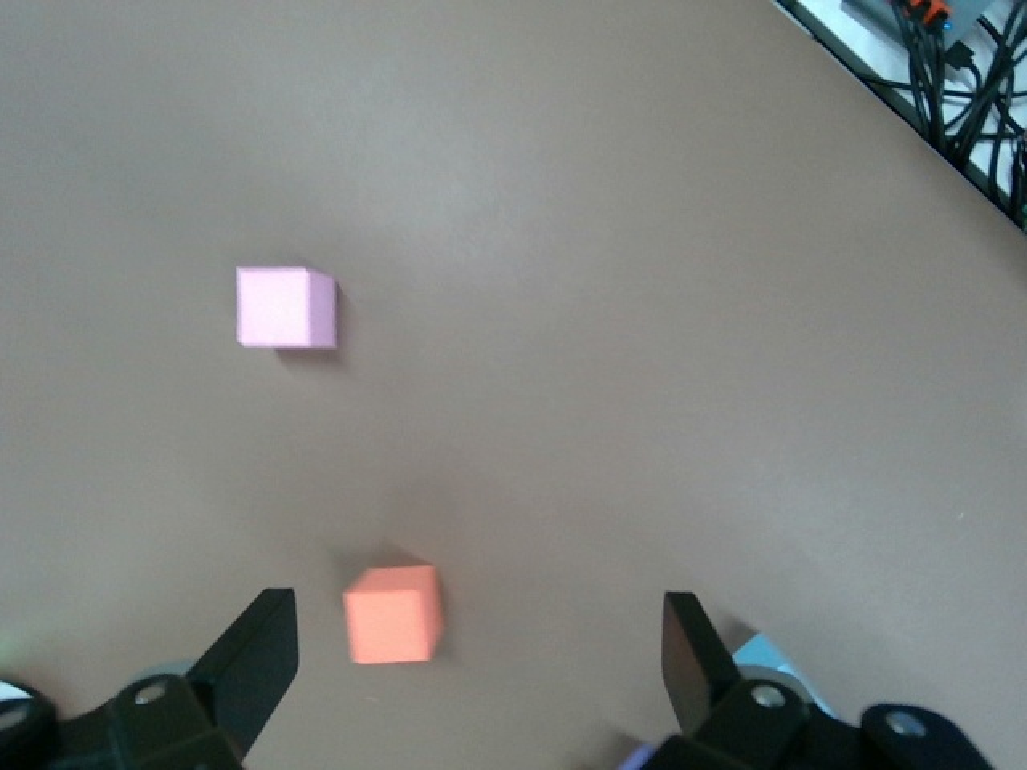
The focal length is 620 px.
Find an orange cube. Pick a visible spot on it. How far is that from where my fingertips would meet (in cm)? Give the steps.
Where the fingertips would meet: pixel (479, 626), depth ≈ 16.4 cm
Orange cube: pixel (392, 613), depth ≈ 50.7 cm
Ahead = object depth − fingertip depth = 50.7 − 16.4 = 34.3 cm
Right of the fingertips ≈ -9.3 cm
Down from the fingertips ≈ 11.9 cm
Straight-line distance = √(ahead² + right² + down²) = √(34.3² + (-9.3)² + 11.9²) = 37.5 cm
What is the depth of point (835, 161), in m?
0.520
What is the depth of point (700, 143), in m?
0.528
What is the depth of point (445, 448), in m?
0.561
